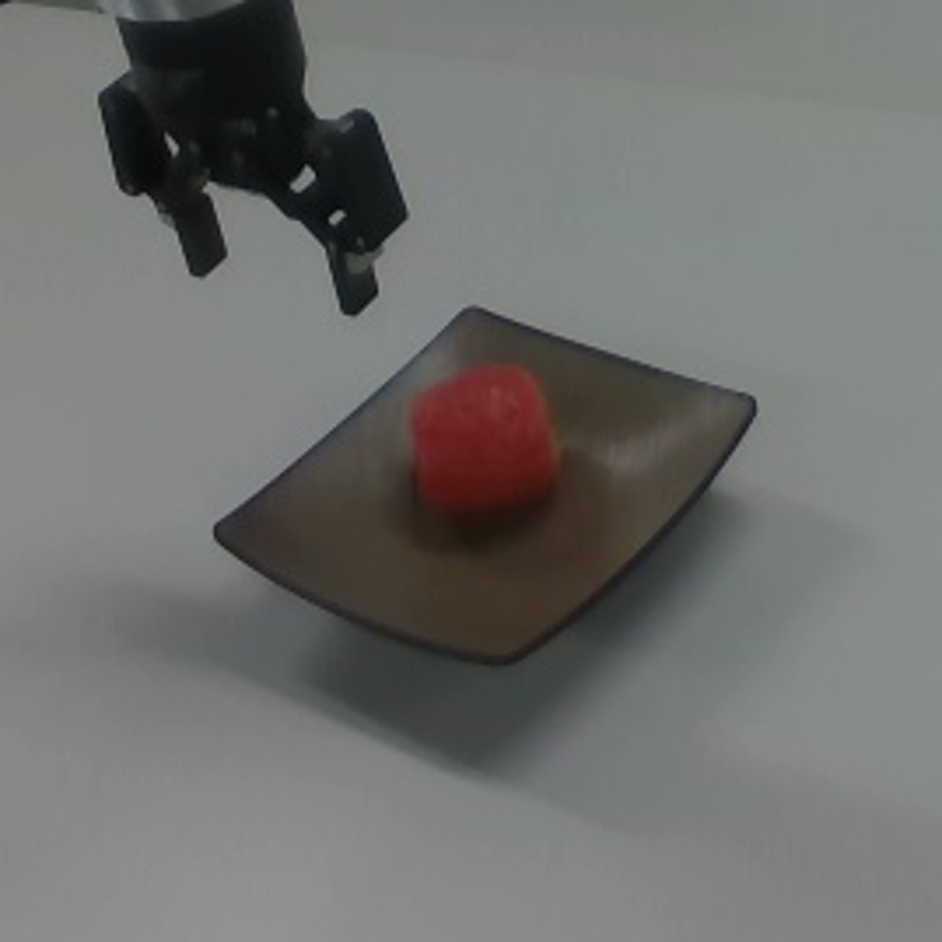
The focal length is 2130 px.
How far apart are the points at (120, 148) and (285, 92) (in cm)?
11.4
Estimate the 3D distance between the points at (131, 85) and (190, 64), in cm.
9.3
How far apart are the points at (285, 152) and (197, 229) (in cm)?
10.4
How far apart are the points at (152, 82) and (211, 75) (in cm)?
2.9
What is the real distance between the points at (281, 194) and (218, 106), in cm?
5.5
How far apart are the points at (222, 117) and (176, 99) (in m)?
0.021
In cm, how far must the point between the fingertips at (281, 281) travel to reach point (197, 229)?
4.9
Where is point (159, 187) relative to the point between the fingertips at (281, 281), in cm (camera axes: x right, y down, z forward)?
-5.5, -4.5, -1.4
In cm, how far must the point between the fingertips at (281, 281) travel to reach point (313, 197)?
7.6
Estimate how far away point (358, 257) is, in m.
0.968
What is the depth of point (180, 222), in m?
1.010
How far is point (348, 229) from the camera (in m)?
0.948
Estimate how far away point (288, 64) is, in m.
0.930
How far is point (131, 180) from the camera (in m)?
1.008
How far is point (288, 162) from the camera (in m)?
0.946
